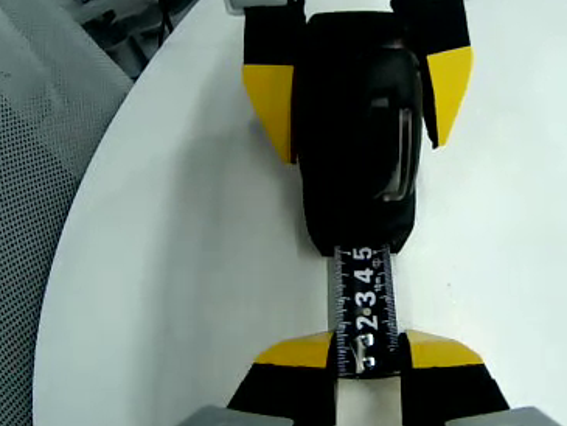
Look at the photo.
> How far into the scene is the surface at (539,353), counting from the camera?
A. 9.8 in B. 6.2 in C. 15.5 in D. 3.9 in
D
> How far does the camera sit from the surface at (415,272)?
A. 2.5 in B. 23.4 in C. 5.3 in D. 11.1 in
C
> From the camera, how far is the surface at (250,215)?
A. 3.7 in B. 6.7 in
B
